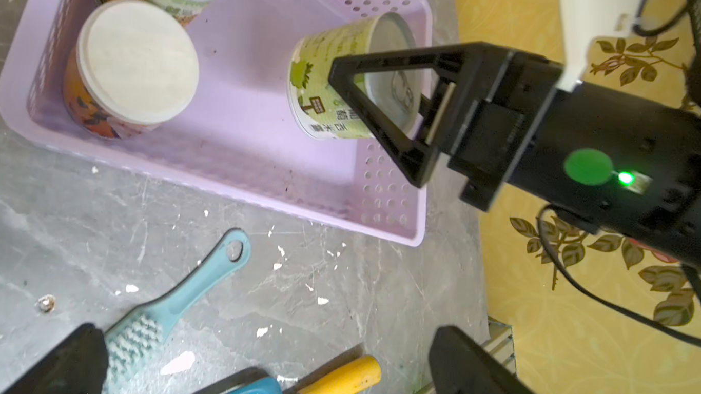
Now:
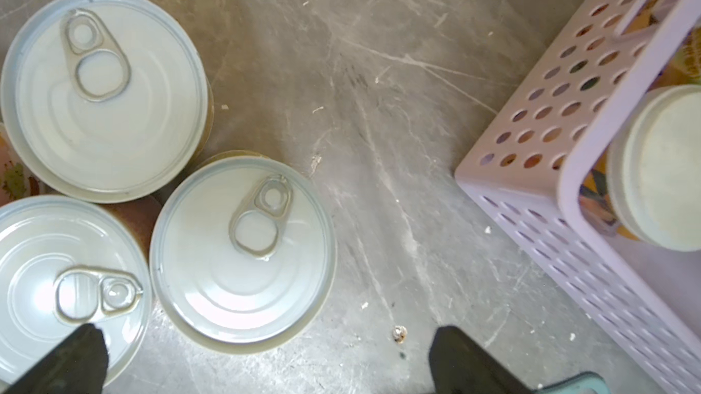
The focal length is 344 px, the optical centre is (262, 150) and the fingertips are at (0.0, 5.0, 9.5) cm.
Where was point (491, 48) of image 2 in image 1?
[17, 13]
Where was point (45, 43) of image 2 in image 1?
out of view
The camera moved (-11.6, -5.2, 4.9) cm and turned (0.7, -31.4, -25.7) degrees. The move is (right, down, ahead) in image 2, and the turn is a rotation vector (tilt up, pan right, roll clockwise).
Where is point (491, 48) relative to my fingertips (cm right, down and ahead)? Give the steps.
In image 1: (17, 13)
Lens distortion: small
With the camera's turn undone = (17, 13) rotated by (-0.7, 31.4, 25.7) degrees = (299, -3)
Parallax in x = 299 − 491 = -192 px
Pixels from centre = 299 − 262 = 37 px
Depth = (focal length × move right − pixels from centre × move ahead) ÷ parallax = (344 × (-11.6) − 37 × 4.9) ÷ (-192) = (-3990.4 − 181.3) ÷ (-192) = -4171.7 ÷ (-192) = 21.7 cm
Right of the camera ≈ 14.4 cm
Down from the camera ≈ -6.0 cm
Offset = (right, down, depth) − fingertips = (14.4, -6.0, 21.7) − (0.0, 5.0, 9.5) = (14.4, -11.0, 12.2) cm
Between the fingers? no
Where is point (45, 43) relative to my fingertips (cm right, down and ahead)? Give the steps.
In image 1: out of view, so can't triangulate
Depth by eye ≈ 12.8 cm
Right of the camera ≈ -8.1 cm
Down from the camera ≈ -3.7 cm
Offset = (right, down, depth) − fingertips = (-8.1, -3.7, 12.8) − (0.0, 5.0, 9.5) = (-8.1, -8.7, 3.3) cm
Between the fingers? no
